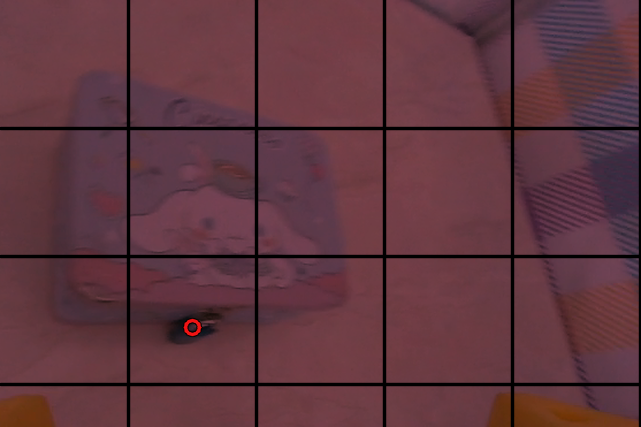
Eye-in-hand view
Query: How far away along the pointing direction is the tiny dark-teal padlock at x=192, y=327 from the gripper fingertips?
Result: Around 158 millimetres
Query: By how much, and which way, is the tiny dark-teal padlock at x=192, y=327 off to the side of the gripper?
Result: 45 millimetres to the left
